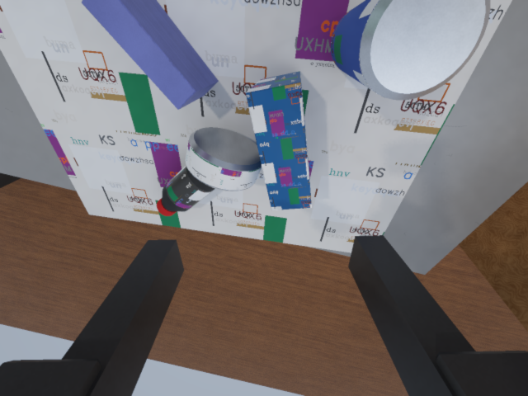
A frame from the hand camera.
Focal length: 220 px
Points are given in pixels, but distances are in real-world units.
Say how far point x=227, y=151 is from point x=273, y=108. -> Approximately 0.073 meters
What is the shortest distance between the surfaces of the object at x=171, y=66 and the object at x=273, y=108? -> Approximately 0.047 meters
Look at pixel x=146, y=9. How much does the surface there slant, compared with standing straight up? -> Approximately 0 deg
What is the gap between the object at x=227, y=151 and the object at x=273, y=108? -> Approximately 0.006 meters
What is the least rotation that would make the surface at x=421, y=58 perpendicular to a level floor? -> Approximately 90 deg
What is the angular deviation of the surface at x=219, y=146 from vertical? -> Approximately 0 deg
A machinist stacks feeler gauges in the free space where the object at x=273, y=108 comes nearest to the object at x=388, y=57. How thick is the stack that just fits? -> Approximately 0.032 meters
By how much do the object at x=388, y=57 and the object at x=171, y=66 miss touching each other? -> Approximately 0.120 meters
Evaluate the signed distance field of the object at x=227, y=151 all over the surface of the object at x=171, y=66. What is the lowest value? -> Approximately 0.027 meters
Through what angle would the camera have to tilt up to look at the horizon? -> Approximately 54 deg
